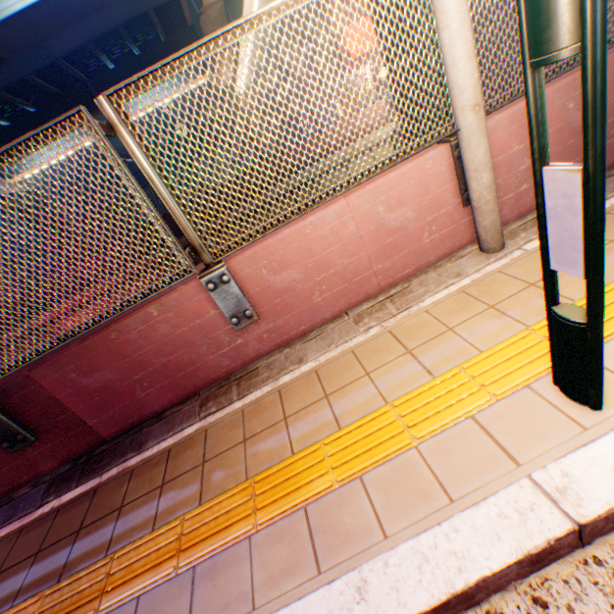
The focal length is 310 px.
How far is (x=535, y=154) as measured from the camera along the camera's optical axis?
1100mm

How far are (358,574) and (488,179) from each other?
2744 millimetres

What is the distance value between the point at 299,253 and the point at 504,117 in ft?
6.73

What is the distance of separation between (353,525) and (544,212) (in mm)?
1614

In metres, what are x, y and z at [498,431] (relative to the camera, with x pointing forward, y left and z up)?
(1.59, -0.98, -0.63)

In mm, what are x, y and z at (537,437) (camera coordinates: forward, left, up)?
(1489, -1099, -623)

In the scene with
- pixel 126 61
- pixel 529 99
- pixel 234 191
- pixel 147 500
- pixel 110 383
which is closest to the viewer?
pixel 529 99

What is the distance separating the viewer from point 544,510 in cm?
127

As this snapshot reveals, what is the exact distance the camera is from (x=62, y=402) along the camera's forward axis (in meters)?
2.78

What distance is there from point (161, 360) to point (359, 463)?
6.44 ft

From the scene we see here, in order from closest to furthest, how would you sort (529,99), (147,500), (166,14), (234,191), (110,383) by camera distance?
(529,99), (147,500), (110,383), (234,191), (166,14)

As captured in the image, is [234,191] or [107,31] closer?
[234,191]

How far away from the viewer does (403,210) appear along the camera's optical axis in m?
2.76

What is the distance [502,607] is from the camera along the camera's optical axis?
4.05 feet

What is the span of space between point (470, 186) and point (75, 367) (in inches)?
143

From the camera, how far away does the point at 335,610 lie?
4.25 ft

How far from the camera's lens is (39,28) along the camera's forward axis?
10445 millimetres

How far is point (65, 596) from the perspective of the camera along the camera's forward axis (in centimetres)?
189

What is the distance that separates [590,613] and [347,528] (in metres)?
0.92

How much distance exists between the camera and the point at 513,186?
291cm

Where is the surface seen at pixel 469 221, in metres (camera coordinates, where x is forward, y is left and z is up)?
(2.95, -1.52, 0.80)

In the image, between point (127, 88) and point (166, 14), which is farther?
point (166, 14)
